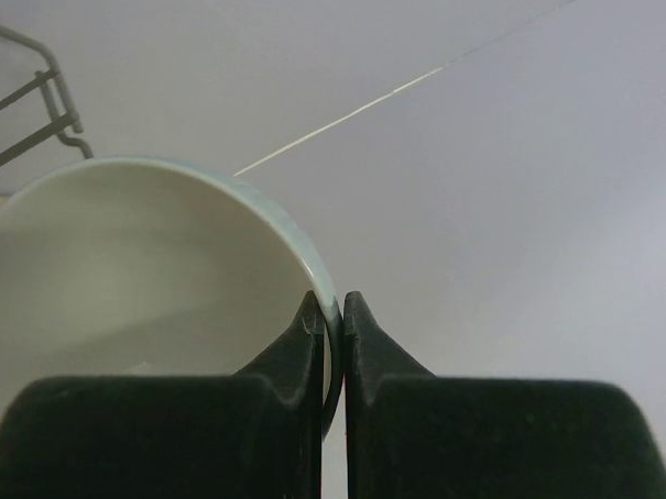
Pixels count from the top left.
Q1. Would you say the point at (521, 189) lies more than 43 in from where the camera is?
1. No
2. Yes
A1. 1. No

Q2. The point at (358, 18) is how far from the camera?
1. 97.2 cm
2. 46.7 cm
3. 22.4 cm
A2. 2. 46.7 cm

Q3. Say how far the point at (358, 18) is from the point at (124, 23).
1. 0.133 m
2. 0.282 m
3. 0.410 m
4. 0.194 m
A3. 2. 0.282 m

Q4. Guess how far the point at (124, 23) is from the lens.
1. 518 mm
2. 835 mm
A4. 1. 518 mm

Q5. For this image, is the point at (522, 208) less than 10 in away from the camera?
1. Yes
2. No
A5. 2. No

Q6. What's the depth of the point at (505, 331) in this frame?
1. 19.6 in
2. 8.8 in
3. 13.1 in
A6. 1. 19.6 in

